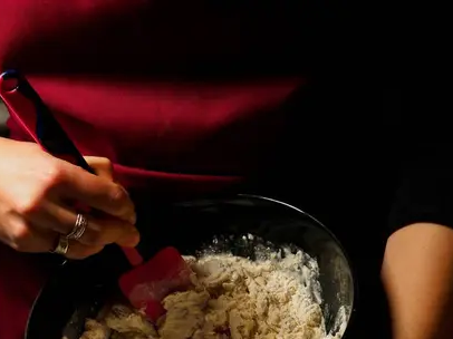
Estimate the distance between the camera and the silicone spatula at (61, 146).
Answer:
28.0 inches
What's the camera depth reading for pixel (389, 152)?
Answer:
33.1 inches
What's the depth to pixel (210, 50)?
Answer:
30.2 inches
what depth is pixel (267, 210) at
Answer:
32.0 inches
Please tell me the depth of pixel (172, 230) as seen from the camera.
Answer:
33.0 inches
What's the length of the vector from pixel (172, 230) to the silicone spatula at (61, 146)?
Answer:
6.1 inches
